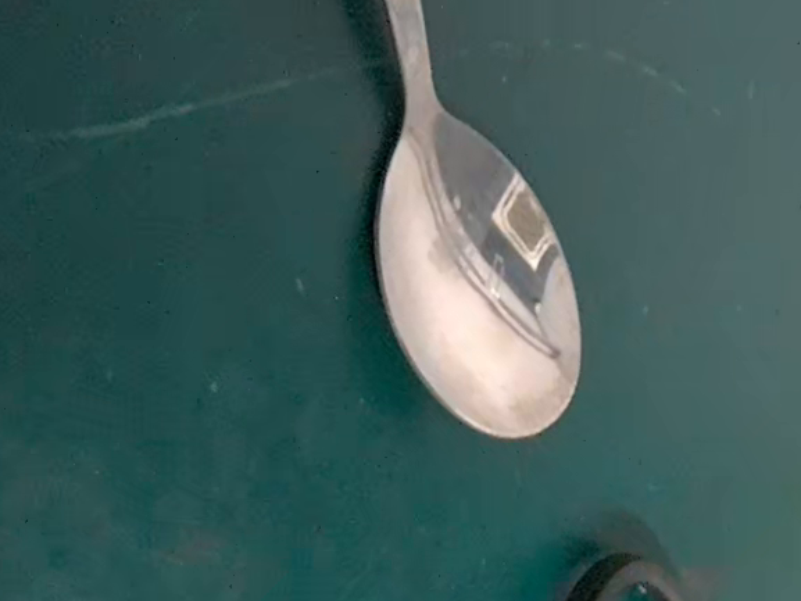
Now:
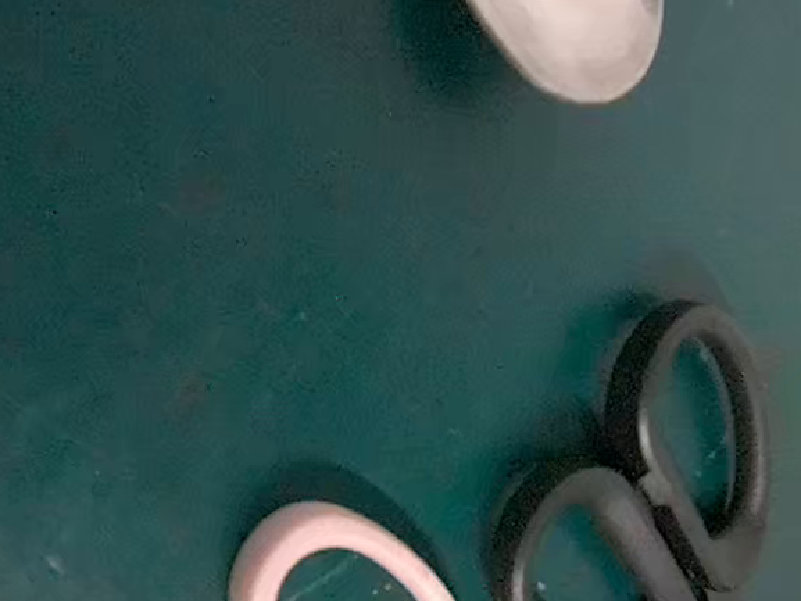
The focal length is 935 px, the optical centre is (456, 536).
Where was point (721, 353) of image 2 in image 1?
[657, 593]
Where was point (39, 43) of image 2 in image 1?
[77, 458]
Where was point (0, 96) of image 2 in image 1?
[46, 503]
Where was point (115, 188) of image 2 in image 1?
[135, 552]
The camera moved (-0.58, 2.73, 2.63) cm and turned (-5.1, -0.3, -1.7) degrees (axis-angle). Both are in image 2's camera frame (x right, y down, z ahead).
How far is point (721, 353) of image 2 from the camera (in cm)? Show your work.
In image 1: (657, 593)
Lens distortion: small, but non-square pixels can throw off triangulation
Depth by eye ~ 17.9 cm
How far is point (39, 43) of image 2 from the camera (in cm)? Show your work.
In image 1: (77, 458)
Lens distortion: small, but non-square pixels can throw off triangulation
Depth by eye ~ 10.2 cm
